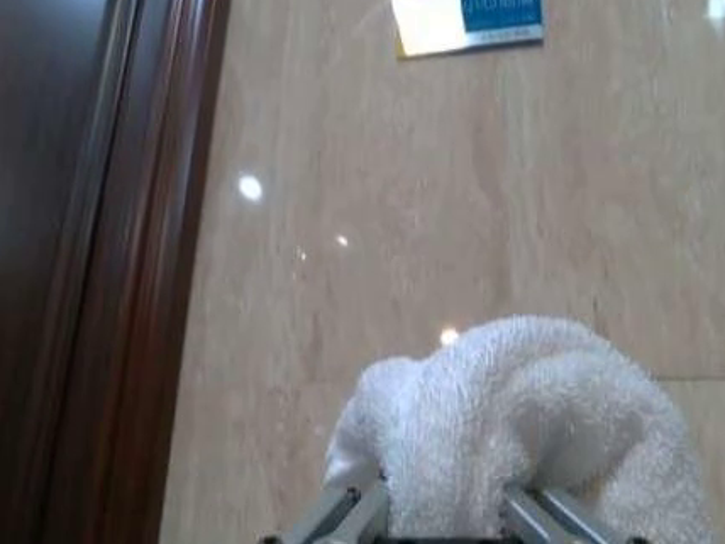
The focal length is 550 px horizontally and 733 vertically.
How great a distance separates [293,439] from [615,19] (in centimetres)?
30.4

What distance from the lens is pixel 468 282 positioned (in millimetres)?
345

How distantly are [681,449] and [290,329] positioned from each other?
260 millimetres

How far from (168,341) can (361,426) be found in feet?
0.800

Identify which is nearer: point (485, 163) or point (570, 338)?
point (570, 338)

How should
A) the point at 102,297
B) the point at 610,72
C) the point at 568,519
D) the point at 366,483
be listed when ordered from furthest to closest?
the point at 102,297 > the point at 610,72 > the point at 366,483 > the point at 568,519

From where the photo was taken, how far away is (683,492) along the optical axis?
148 millimetres

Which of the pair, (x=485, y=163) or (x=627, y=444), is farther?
(x=485, y=163)

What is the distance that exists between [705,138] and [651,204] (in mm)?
49

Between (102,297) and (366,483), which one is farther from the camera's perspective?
(102,297)

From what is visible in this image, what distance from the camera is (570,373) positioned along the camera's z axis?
6.11 inches

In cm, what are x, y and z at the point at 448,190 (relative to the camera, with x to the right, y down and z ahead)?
(5.8, -4.1, 36.9)

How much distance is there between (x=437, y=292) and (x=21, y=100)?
1.767ft

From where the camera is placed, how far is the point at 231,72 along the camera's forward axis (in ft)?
1.515

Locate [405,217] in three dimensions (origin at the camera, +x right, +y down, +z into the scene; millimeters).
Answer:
(30, -28, 372)

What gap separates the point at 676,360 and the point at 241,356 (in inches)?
10.63

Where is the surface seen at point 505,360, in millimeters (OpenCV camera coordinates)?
(43, 20, 161)

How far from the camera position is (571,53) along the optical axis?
375mm

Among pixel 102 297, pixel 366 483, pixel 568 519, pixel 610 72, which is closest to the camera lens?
pixel 568 519

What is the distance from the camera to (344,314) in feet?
1.191

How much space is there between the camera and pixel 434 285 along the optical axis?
1.151 feet

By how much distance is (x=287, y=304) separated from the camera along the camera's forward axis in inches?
14.89

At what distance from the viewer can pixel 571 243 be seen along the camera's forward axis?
1.094 feet
